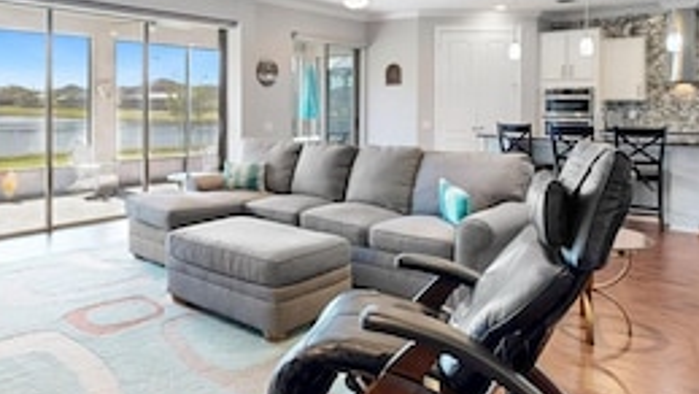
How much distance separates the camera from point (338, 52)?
913 centimetres

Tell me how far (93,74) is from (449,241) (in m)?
3.95

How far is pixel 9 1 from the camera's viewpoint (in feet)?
15.5

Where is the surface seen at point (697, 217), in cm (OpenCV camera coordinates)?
(321, 11, 651)

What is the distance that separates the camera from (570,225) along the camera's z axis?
2.11 meters

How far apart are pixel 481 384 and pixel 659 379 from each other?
1.33 meters

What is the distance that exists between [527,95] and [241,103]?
13.5 ft

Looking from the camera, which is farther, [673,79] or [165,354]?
[673,79]

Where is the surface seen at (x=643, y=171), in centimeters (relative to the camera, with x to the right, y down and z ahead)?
(286, -34, 673)

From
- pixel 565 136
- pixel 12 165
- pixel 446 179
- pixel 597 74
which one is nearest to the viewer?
pixel 446 179

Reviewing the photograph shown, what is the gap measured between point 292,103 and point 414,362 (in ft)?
20.7

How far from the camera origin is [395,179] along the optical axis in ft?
15.0

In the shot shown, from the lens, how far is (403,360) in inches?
76.3

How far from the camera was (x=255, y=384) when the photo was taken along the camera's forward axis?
9.27ft

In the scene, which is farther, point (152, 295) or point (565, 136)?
point (565, 136)

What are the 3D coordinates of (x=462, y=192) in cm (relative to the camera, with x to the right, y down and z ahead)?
(68, -7, 417)

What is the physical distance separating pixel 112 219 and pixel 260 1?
3.09 metres

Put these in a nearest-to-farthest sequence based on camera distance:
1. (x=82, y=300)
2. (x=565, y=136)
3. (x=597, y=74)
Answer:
(x=82, y=300)
(x=565, y=136)
(x=597, y=74)

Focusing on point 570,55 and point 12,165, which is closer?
point 12,165

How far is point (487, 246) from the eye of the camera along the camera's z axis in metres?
3.65

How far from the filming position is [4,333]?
3.17m

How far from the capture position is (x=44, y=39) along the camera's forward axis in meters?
5.17

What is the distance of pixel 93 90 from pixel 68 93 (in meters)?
0.33
